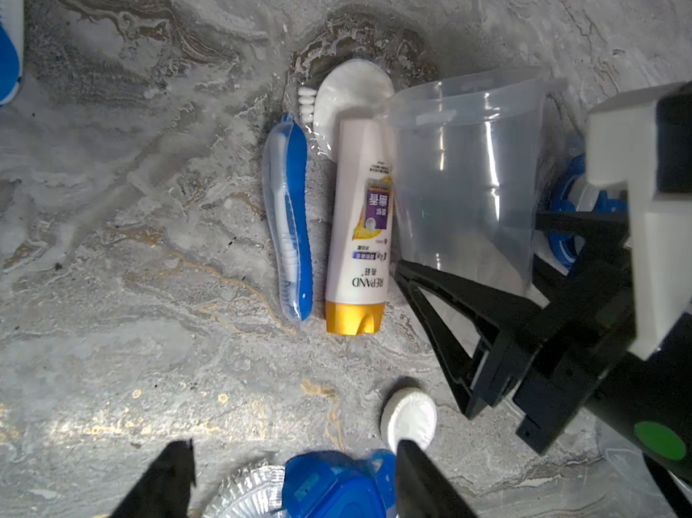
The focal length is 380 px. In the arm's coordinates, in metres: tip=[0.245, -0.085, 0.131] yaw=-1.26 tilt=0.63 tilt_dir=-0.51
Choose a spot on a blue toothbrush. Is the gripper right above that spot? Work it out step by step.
Blue toothbrush: pixel (292, 223)
Where the gripper would land: (187, 340)
Error right in the picture ~ 0.054 m
Error up in the picture ~ 0.058 m
Picture right, in the arm's axes = (cos(yaw), sin(yaw)) = (cos(-1.26), sin(-1.26)) = (0.306, -0.952)
Picture up, in the arm's axes = (-sin(yaw), cos(yaw)) = (0.952, 0.306)
Move = error right * picture right + error up * picture up = 0.054 * (0.306, -0.952) + 0.058 * (0.952, 0.306) = (0.072, -0.034) m
Target = tip + move = (0.245, -0.085) + (0.072, -0.034) = (0.317, -0.119) m
Distance to move = sqrt(0.072**2 + (-0.034)**2) = 0.080 m
Lined up (within 0.02 m)? 0.080 >= 0.02, so no
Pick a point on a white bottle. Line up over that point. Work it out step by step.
White bottle: pixel (360, 234)
Where the gripper would land: (187, 340)
Error right in the picture ~ 0.096 m
Error up in the picture ~ 0.052 m
Picture right, in the arm's axes = (cos(yaw), sin(yaw)) = (cos(-1.26), sin(-1.26)) = (0.306, -0.952)
Picture up, in the arm's axes = (-sin(yaw), cos(yaw)) = (0.952, 0.306)
Move = error right * picture right + error up * picture up = 0.096 * (0.306, -0.952) + 0.052 * (0.952, 0.306) = (0.079, -0.075) m
Target = tip + move = (0.245, -0.085) + (0.079, -0.075) = (0.324, -0.160) m
Distance to move = sqrt(0.079**2 + (-0.075)**2) = 0.109 m
Lined up to begin with (within 0.02 m)? 0.109 >= 0.02, so no
